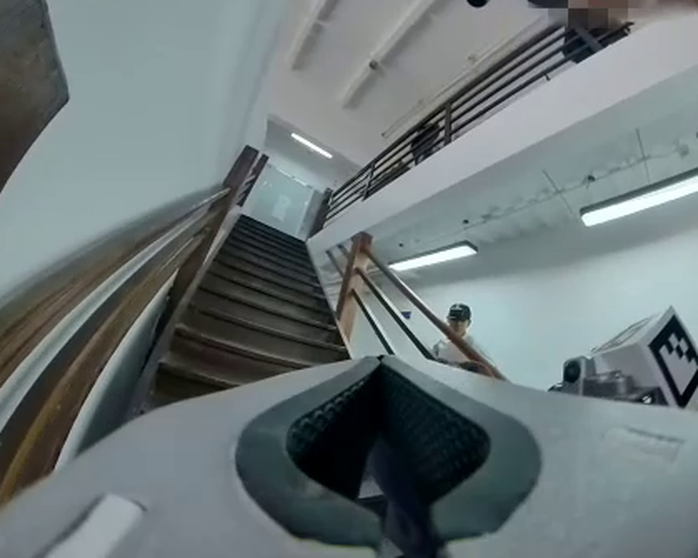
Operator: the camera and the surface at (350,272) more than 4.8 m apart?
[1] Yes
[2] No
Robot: [2] No
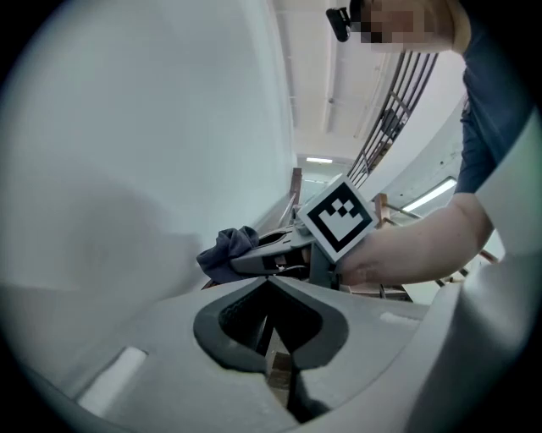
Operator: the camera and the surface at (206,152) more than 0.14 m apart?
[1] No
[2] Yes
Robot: [2] Yes
